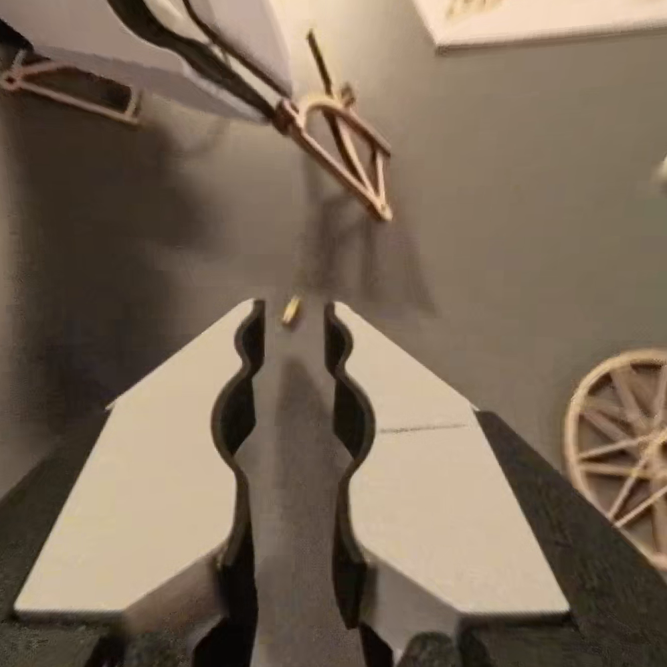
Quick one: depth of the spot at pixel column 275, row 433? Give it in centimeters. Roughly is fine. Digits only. 16
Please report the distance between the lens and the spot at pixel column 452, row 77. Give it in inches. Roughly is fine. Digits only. 9
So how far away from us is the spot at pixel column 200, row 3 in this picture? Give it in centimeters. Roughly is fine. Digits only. 12
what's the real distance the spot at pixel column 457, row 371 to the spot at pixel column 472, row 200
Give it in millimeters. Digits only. 65
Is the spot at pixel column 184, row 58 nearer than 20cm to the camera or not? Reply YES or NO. YES
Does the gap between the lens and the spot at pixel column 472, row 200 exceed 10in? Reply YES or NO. NO
